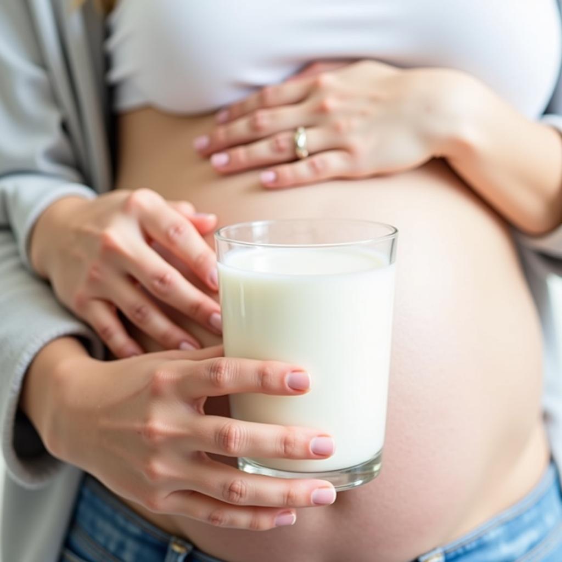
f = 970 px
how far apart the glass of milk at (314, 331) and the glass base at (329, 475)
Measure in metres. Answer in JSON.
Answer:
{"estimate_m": 0.076}
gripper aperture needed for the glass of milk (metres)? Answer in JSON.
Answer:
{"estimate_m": 0.079}
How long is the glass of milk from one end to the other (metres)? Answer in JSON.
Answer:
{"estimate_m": 0.127}
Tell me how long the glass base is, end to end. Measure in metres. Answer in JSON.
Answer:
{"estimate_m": 0.068}
